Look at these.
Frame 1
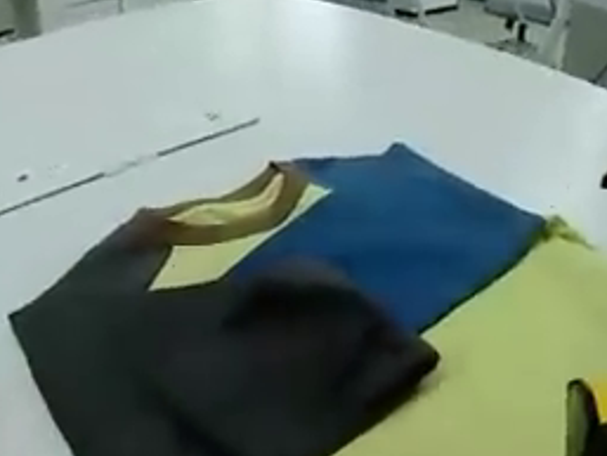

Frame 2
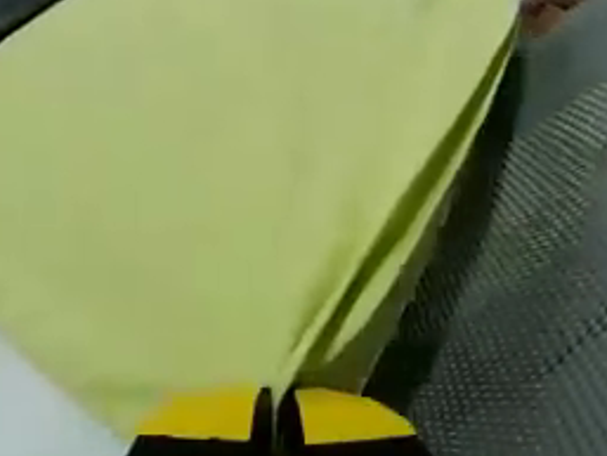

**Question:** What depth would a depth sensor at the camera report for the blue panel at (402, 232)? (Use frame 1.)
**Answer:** approx. 32.8 cm

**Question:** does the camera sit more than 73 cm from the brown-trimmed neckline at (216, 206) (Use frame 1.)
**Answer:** no

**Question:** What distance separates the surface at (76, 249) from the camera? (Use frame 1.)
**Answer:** approx. 31.7 cm

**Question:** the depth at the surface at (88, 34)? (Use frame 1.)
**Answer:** approx. 77.9 cm

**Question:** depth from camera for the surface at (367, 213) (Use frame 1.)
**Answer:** approx. 34.5 cm

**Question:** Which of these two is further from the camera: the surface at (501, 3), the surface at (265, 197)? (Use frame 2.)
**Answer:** the surface at (501, 3)

